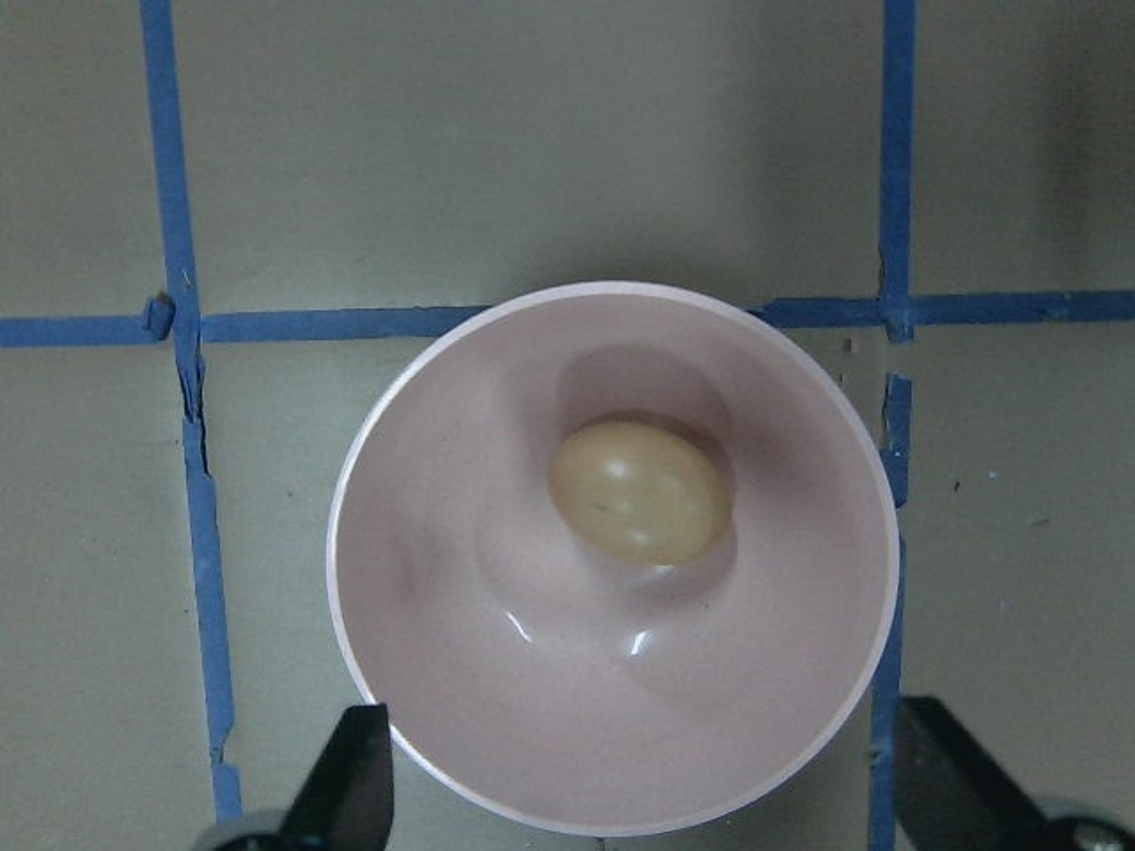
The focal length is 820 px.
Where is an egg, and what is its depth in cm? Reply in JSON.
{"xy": [639, 490], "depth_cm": 23.8}
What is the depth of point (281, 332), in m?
0.259
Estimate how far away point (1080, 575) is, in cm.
26.2
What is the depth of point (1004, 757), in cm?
27.3
